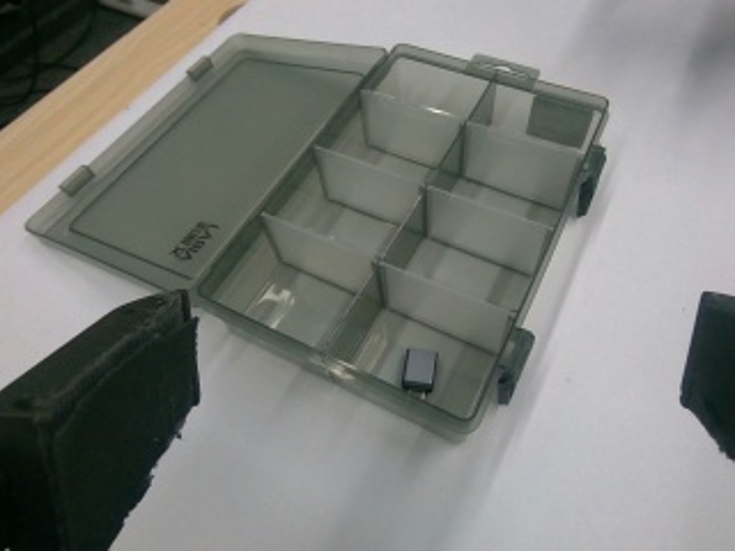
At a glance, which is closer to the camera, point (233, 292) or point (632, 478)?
point (632, 478)

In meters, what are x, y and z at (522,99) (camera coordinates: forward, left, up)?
(0.284, -0.090, 0.102)

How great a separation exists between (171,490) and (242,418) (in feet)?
0.134

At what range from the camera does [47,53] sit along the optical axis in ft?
5.379

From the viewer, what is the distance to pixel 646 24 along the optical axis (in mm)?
361

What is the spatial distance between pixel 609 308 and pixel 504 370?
8.4 centimetres

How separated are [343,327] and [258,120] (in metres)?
0.180

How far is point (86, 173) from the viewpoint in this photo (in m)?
0.311

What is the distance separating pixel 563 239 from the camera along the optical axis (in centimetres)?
26.8

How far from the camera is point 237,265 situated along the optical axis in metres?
0.241

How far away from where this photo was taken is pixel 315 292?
0.866 ft

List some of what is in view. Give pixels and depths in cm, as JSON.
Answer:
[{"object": "box", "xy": [391, 251], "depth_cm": 23.4}, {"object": "small dark block", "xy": [421, 370], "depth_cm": 22.6}]

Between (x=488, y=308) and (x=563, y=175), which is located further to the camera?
(x=563, y=175)

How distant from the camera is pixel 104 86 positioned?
0.403 m

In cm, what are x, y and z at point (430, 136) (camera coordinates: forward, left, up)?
(28.0, -3.6, 7.9)

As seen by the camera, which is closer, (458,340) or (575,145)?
(458,340)

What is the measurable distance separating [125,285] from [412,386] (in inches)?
6.63

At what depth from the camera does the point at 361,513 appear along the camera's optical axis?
208 millimetres
